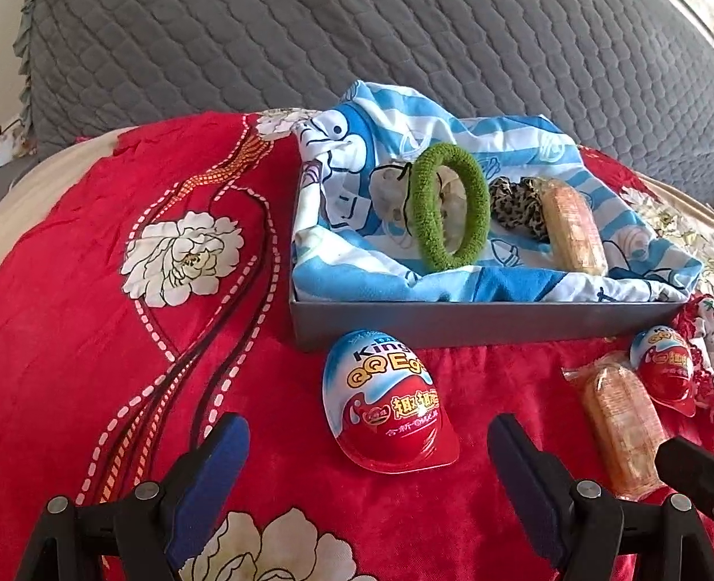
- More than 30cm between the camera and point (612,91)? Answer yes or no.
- Yes.
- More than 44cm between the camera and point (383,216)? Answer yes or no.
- No.
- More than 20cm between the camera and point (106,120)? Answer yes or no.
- Yes.
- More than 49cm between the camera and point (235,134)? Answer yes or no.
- No.
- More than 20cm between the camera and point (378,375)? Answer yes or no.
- No.
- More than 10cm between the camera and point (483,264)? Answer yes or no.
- Yes.
